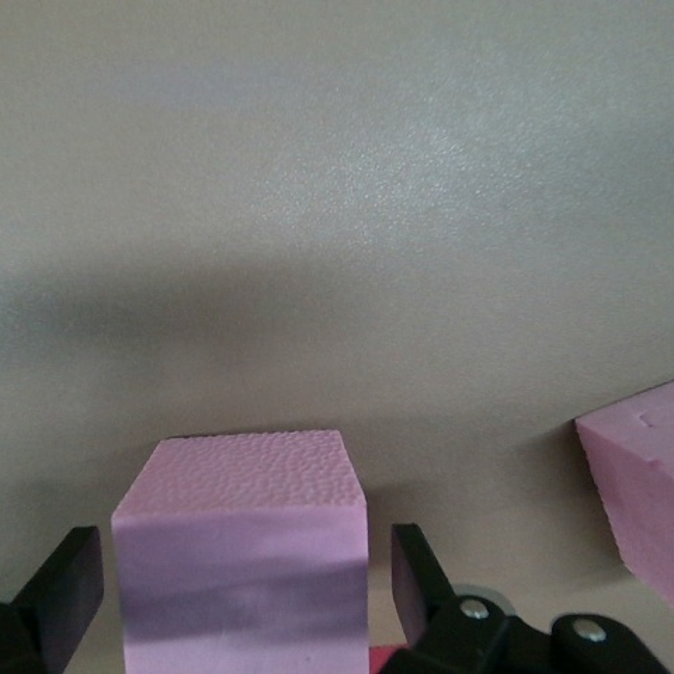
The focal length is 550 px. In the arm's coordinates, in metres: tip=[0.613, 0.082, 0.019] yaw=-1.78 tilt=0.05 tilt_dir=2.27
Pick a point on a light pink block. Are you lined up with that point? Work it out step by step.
Light pink block: at (242, 548)
Where the gripper would land: (246, 537)
Offset right in the picture: about 0.003 m
Offset up in the picture: about 0.017 m, ignoring height (the point only appears below the landing spot because of the viewpoint)
Picture right, in the arm's axes = (cos(yaw), sin(yaw)) = (cos(-1.78), sin(-1.78)) = (-0.208, -0.978)
Picture up, in the arm's axes = (-sin(yaw), cos(yaw)) = (0.978, -0.208)
Move = offset right * picture right + offset up * picture up = 0.003 * (-0.208, -0.978) + 0.017 * (0.978, -0.208) = (0.016, -0.006) m
Goal = tip + move = (0.613, 0.082) + (0.016, -0.006) = (0.629, 0.076) m
Distance to move = sqrt(0.016^2 + (-0.006)^2) = 0.017 m
Lined up (within 0.02 m)? 0.017 < 0.02, so yes
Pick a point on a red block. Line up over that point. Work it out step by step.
Red block: at (673, 492)
Where the gripper would land: (246, 537)
Offset right in the picture: about 0.112 m
Offset up in the picture: about 0.024 m
Picture right, in the arm's axes = (cos(yaw), sin(yaw)) = (cos(-1.78), sin(-1.78)) = (-0.208, -0.978)
Picture up, in the arm's axes = (-sin(yaw), cos(yaw)) = (0.978, -0.208)
Move = offset right * picture right + offset up * picture up = 0.112 * (-0.208, -0.978) + 0.024 * (0.978, -0.208) = (0.000, -0.115) m
Goal = tip + move = (0.613, 0.082) + (0.000, -0.115) = (0.613, -0.033) m
Distance to move = sqrt(0.000^2 + (-0.115)^2) = 0.115 m
Lined up to begin with (within 0.02 m)? 0.115 >= 0.02, so no
